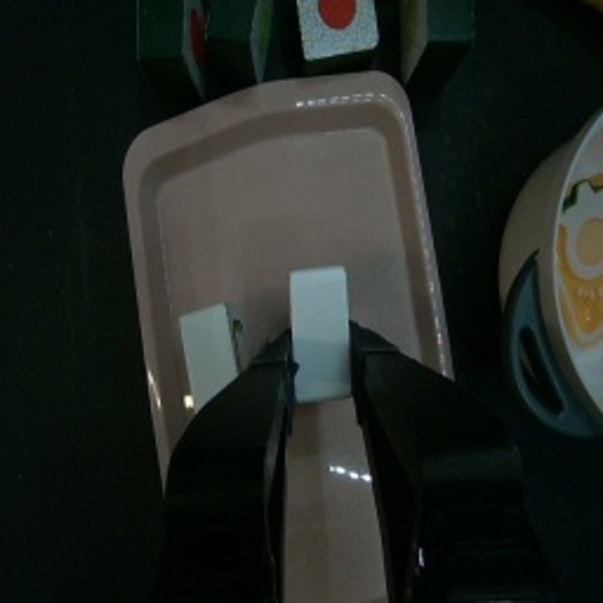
Range to point (267, 34)?
19.9 cm.
Depth estimate for point (573, 24), please.
21.1 cm.
Distance of the pink tray located at (260, 189) from the lens?
20.5 cm.
is point (272, 370) more distant from the lens than point (208, 194)
No.
Point (43, 36) is how far from the camera?
21.2 cm.
What is the Euclidean distance between point (272, 370) and the pink tray located at (260, 189)?
11.7 cm.
Relative to the camera, is point (123, 554) nearer than point (399, 566)?
No.
If you measured straight from point (208, 194) to point (399, 566) with a ruler, what would you get?
16.4 cm.
